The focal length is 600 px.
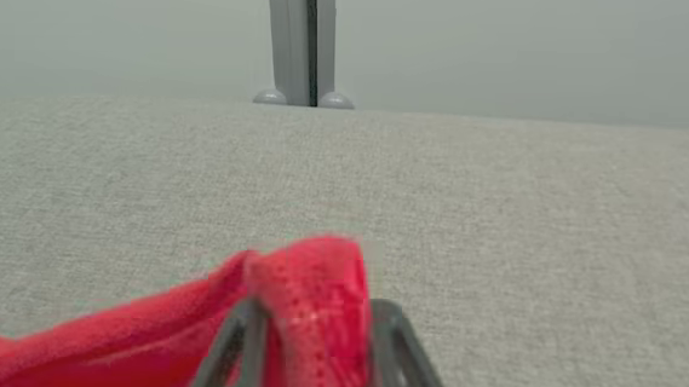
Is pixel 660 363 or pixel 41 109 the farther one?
pixel 41 109

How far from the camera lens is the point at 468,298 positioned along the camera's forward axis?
0.199 m

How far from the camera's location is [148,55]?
0.641m

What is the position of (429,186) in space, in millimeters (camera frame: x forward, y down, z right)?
(262, -3, 37)

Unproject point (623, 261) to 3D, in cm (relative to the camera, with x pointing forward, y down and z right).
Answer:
(22.1, 2.5, 10.3)

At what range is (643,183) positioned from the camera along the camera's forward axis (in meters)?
0.274

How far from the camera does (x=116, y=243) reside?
21.8cm

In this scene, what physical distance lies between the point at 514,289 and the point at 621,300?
3.7 cm

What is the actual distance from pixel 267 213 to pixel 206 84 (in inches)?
17.45

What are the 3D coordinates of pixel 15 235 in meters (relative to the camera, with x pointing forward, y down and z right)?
(0.221, 0.016, -0.126)

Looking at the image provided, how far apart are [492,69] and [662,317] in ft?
1.423

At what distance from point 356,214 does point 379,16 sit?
391 millimetres

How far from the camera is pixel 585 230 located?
23.7 centimetres

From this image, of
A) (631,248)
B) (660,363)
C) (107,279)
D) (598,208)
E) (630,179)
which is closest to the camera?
(660,363)

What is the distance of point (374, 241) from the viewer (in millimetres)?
224

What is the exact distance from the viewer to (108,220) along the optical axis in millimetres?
231

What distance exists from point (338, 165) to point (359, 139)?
0.112ft

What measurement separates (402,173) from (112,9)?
1.538 ft

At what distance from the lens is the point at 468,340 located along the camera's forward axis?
0.182m

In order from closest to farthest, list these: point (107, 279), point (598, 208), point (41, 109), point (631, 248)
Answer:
point (107, 279) < point (631, 248) < point (598, 208) < point (41, 109)

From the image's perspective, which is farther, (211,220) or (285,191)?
(285,191)

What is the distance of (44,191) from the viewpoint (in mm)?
250

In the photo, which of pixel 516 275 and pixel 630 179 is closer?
pixel 516 275
